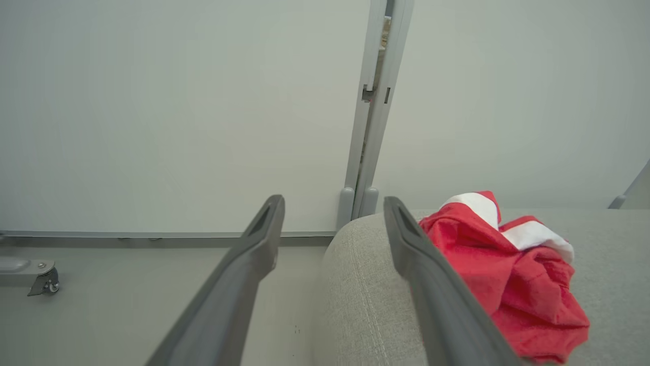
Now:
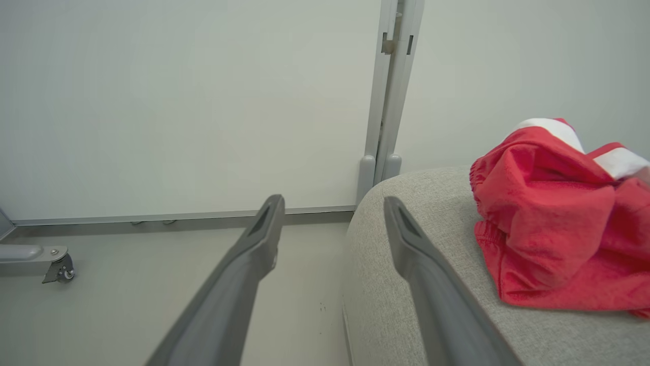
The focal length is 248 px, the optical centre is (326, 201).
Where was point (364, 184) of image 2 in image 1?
[343, 213]
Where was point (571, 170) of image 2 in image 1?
[486, 240]
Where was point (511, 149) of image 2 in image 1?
[439, 222]
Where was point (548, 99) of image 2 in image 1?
[510, 145]
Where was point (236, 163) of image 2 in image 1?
[224, 189]
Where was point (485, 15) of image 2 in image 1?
[453, 73]
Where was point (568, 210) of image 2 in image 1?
[473, 278]
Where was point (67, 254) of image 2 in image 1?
[54, 268]
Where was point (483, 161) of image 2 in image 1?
[424, 224]
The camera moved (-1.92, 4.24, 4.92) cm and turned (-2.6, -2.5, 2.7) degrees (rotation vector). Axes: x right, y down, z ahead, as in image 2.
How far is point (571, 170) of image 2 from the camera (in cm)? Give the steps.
Match in image 1: (486, 240)
Lens distortion: too large to triangulate
Depth ≈ 17.7 cm
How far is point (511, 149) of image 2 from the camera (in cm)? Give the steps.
Match in image 1: (439, 222)
Lens distortion: small
With the camera's turn undone = (439, 222) rotated by (2.6, 2.5, -2.7) degrees = (453, 205)
Shift in x = 453 - 511 = -58 px
Pixels from centre = 453 - 326 = 127 px
Depth = (focal length * move right - pixels from centre * move ahead) / shift = (248 * (-1.92) - 127 * 4.92) / (-58) = (-476.16 - 624.84) / (-58) = -1101 / (-58) = 19.0 cm
